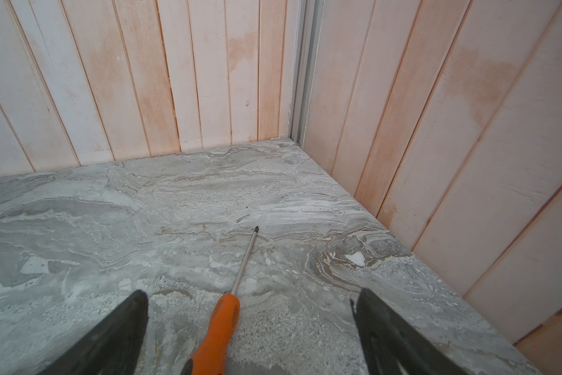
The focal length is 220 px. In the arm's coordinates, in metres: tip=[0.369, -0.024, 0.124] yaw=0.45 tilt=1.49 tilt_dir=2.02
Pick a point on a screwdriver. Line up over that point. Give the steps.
Screwdriver: pixel (223, 316)
Spot straight below the gripper: below the image
Error right in the image ≈ -0.022 m
Error up in the image ≈ 0.043 m
Image right, in the arm's axes = (cos(yaw), sin(yaw)) = (cos(0.45), sin(0.45)) = (0.900, 0.435)
Image up, in the arm's axes = (-sin(yaw), cos(yaw)) = (-0.435, 0.900)
Move = error right · image right + error up · image up = -0.022 · (0.900, 0.435) + 0.043 · (-0.435, 0.900) = (-0.039, 0.029) m
Target = tip + move = (0.369, -0.024) + (-0.039, 0.029) = (0.330, 0.005) m
Length of the move = √((-0.039)² + 0.029²) = 0.049 m
Lined up before the move (within 0.02 m)? 0.049 ≥ 0.02, so no
